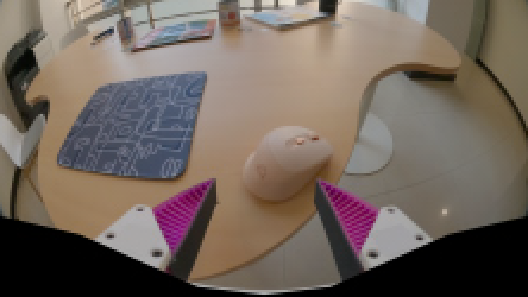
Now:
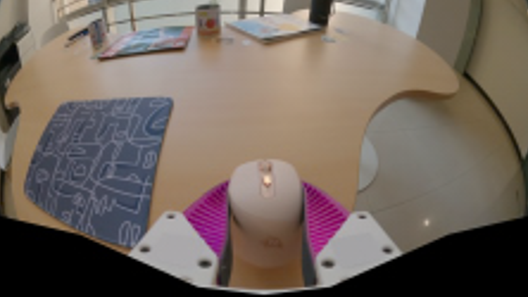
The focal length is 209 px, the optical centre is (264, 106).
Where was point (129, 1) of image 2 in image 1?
[147, 3]
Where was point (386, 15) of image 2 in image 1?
[396, 3]
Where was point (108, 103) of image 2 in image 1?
[148, 80]
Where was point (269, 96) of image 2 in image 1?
[285, 67]
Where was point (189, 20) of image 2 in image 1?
[208, 15]
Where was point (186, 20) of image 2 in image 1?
[205, 16]
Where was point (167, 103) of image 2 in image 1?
[202, 75]
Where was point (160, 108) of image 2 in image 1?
[196, 79]
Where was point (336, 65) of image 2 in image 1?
[342, 44]
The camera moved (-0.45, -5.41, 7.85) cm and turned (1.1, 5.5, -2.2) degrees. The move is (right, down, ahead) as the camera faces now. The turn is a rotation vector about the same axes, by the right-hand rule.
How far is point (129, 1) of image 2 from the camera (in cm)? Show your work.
Match in image 1: (147, 3)
Lens distortion: too large to triangulate
Depth by eye ≈ 151.4 cm
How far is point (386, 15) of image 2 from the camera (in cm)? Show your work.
Match in image 1: (396, 3)
Lens distortion: too large to triangulate
Depth by eye ≈ 182.5 cm
